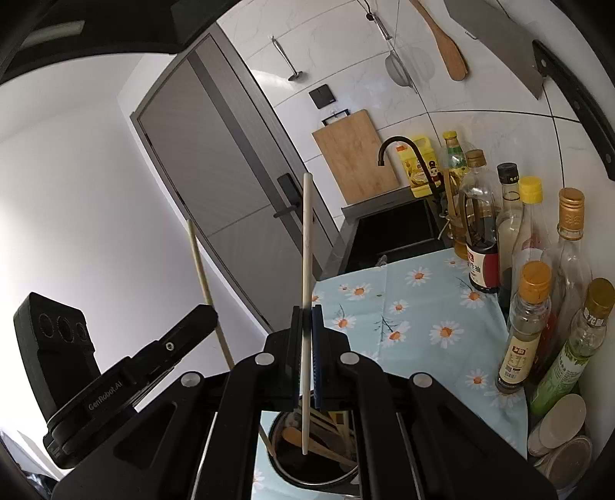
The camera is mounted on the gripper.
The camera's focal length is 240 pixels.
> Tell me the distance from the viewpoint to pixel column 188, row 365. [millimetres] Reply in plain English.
Somewhere near 1285 mm.
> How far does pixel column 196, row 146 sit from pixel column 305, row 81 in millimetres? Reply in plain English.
Around 729 mm.
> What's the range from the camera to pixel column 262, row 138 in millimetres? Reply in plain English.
Roughly 1035 mm from the viewpoint.
